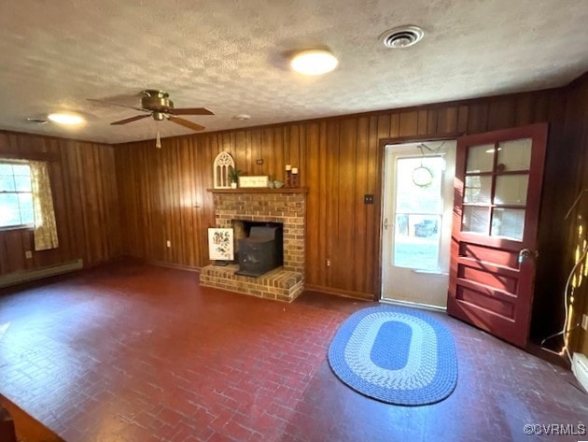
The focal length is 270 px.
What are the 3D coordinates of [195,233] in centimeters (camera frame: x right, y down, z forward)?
(-181, 22, 499)

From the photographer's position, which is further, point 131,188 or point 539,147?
point 131,188

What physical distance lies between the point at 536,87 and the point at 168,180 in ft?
17.5

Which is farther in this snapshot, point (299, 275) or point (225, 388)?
point (299, 275)

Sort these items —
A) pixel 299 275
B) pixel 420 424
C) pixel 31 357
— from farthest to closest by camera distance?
pixel 299 275 > pixel 31 357 > pixel 420 424

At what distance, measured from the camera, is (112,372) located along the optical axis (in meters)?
2.25

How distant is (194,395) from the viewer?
2.00m

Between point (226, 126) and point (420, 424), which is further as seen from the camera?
point (226, 126)

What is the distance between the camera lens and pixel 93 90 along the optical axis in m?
2.51

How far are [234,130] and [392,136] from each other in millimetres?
2392

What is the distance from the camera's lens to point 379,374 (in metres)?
2.18

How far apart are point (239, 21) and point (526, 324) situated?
130 inches

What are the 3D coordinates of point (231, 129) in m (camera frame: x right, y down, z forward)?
(-0.98, -1.45, 4.30)

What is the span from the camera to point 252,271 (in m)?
3.95

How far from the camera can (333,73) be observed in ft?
7.28

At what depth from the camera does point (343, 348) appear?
2.54 m

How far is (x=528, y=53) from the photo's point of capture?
6.23 feet

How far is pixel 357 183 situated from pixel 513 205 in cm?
163

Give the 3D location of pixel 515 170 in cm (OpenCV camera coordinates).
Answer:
(209, -48, 256)

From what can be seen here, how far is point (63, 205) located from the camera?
4895mm

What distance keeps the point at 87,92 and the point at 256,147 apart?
83.9 inches

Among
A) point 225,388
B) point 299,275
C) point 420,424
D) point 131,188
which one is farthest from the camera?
point 131,188

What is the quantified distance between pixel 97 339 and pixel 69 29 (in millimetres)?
2666
